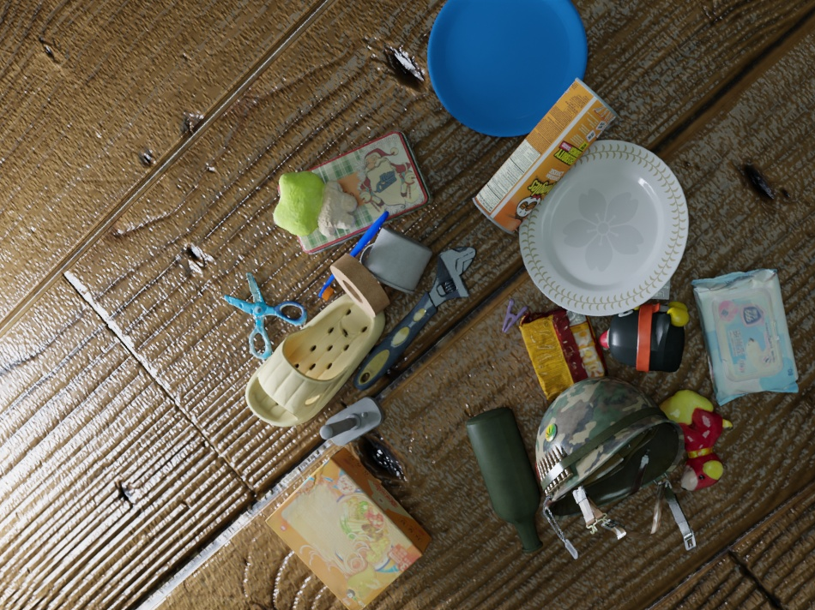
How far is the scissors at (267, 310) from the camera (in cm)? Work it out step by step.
Edges: (247, 273), (299, 325)
Actual size across the line of sight: about 11.2 cm
Size in the image = sqrt((299 - 247)^2 + (325 - 273)^2) = 74 px
Focal length: about 790 px
Depth = focal length * actual size / size in the image = 790 * 11.2 / 74 = 119.6 cm
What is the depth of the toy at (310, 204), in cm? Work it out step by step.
Edges: (276, 205), (357, 205)
Actual size across the line of sight: about 11.3 cm
Size in the image = 357 - 276 = 81 px
Depth = focal length * actual size / size in the image = 790 * 11.3 / 81 = 110.2 cm
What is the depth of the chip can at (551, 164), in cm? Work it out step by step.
Edges: (597, 95), (489, 220)
Actual size across the line of sight: about 22.6 cm
Size in the image = sqrt((597 - 489)^2 + (220 - 95)^2) = 165 px
Depth = focal length * actual size / size in the image = 790 * 22.6 / 165 = 108.2 cm
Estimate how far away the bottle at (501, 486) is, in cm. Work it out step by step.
Edges: (485, 411), (534, 551)
Actual size across the line of sight: about 21.4 cm
Size in the image = sqrt((534 - 485)^2 + (551 - 411)^2) = 148 px
Depth = focal length * actual size / size in the image = 790 * 21.4 / 148 = 114.2 cm
